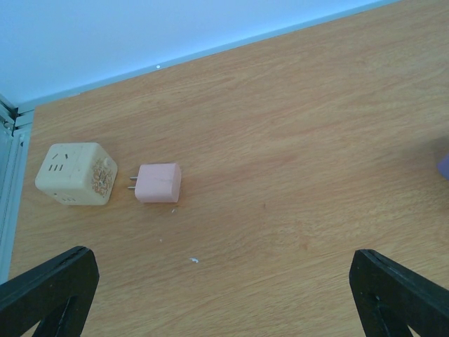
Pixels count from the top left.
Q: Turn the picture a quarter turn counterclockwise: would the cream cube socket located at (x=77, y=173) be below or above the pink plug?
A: below
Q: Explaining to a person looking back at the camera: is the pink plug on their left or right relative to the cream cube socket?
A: left
